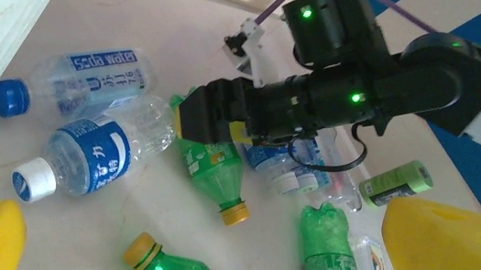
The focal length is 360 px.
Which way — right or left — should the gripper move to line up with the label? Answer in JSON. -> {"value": "left"}
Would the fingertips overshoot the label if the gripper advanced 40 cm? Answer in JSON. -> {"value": true}
